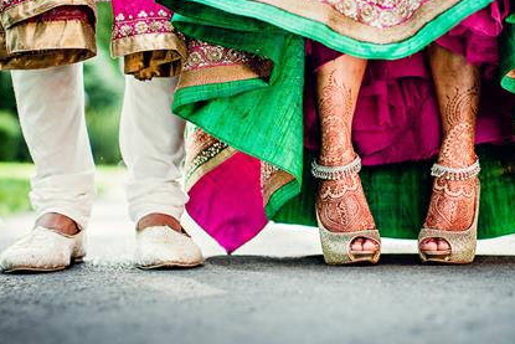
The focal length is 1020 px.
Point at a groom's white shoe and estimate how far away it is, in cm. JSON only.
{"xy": [42, 251], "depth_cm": 154.9}
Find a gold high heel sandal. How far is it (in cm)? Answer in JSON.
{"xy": [344, 239], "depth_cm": 155.1}
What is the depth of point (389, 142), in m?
1.727
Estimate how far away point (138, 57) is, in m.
1.621
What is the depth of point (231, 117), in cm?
160.0
